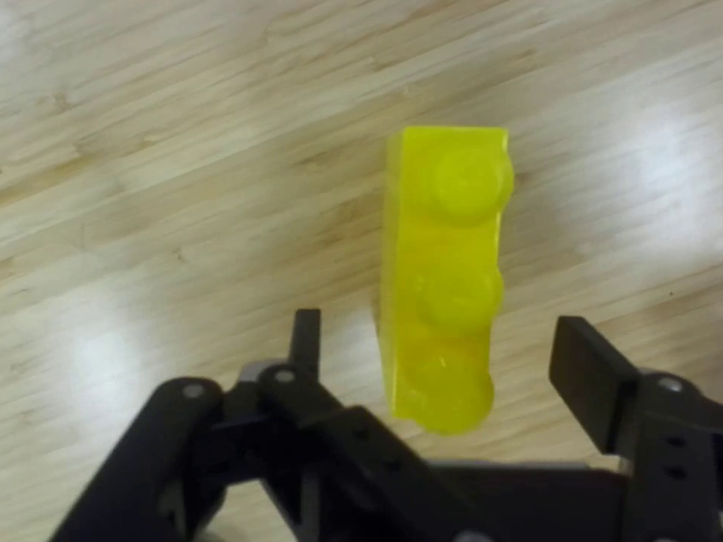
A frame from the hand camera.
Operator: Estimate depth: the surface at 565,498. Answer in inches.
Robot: 3.5 inches
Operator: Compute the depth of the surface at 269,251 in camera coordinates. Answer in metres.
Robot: 0.247 metres
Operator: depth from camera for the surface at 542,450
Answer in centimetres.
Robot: 27.0 centimetres
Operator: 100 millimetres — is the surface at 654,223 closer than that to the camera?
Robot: No
